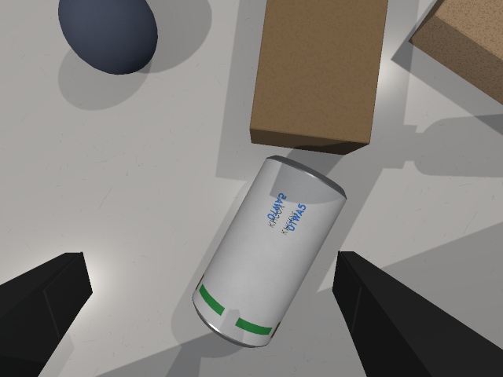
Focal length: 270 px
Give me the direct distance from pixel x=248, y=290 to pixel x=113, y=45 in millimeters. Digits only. 189
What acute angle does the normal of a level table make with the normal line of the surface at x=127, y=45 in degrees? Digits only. 64
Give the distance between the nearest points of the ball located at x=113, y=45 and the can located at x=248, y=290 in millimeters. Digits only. 122
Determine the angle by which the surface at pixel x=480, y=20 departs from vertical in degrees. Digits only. 90
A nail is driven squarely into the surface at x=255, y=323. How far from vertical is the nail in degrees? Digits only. 20
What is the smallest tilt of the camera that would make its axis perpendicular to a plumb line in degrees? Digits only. 88
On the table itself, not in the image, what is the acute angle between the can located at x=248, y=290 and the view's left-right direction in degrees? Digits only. 62
